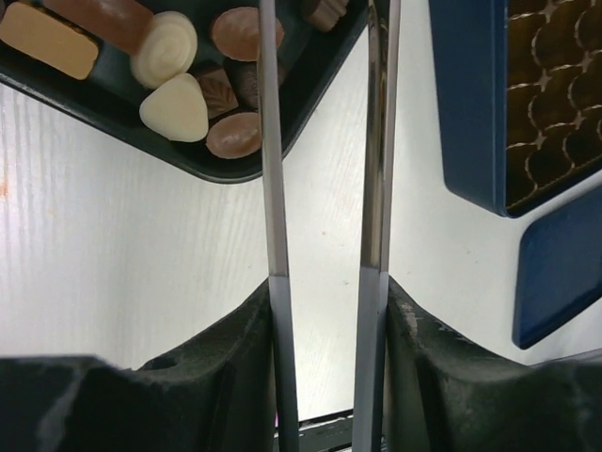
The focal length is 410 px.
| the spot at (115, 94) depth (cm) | 20.2 |
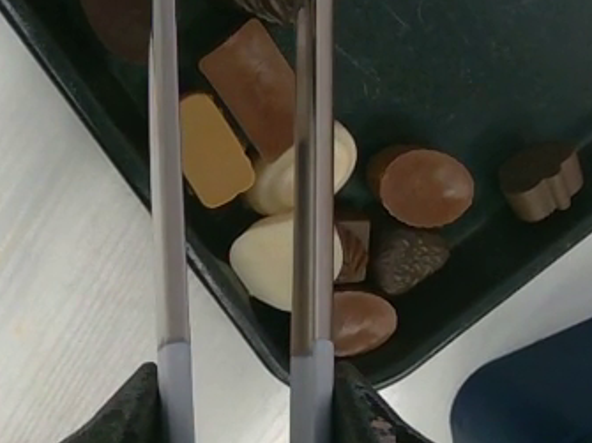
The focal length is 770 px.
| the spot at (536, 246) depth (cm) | 26.5 |
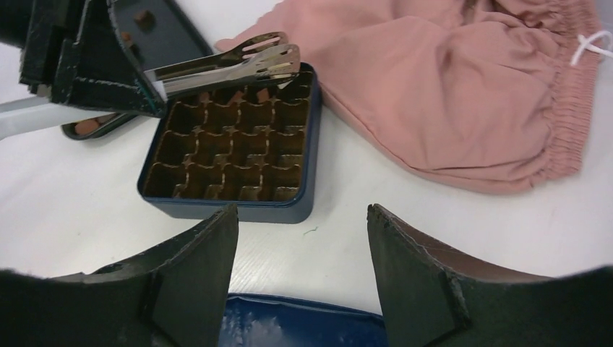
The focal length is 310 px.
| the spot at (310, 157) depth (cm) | 32.4 |
